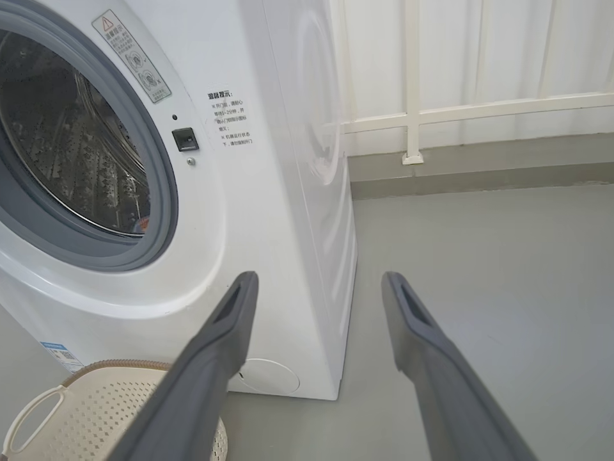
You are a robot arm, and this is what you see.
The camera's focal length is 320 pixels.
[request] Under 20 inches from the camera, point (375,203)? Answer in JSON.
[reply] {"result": false}
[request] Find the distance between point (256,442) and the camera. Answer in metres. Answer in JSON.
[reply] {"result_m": 0.50}
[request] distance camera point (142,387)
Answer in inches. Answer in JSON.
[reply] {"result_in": 21}
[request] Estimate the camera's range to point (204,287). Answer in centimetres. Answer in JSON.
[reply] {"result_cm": 41}
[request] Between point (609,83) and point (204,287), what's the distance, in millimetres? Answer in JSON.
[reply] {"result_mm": 1209}
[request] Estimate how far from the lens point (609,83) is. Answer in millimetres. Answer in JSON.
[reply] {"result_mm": 854}
